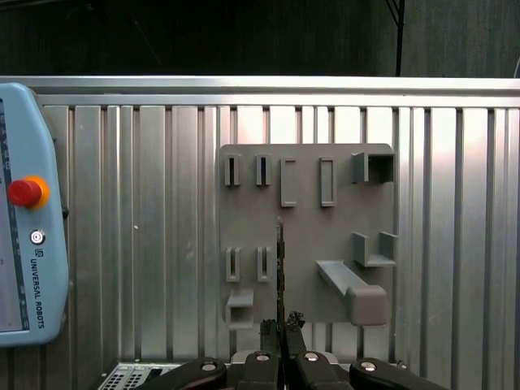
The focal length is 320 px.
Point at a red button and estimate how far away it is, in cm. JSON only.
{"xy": [24, 192], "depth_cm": 33.3}
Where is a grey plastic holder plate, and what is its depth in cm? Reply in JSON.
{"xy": [331, 195], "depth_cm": 37.7}
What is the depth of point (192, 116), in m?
0.392
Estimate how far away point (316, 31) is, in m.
1.196
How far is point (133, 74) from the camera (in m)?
1.203
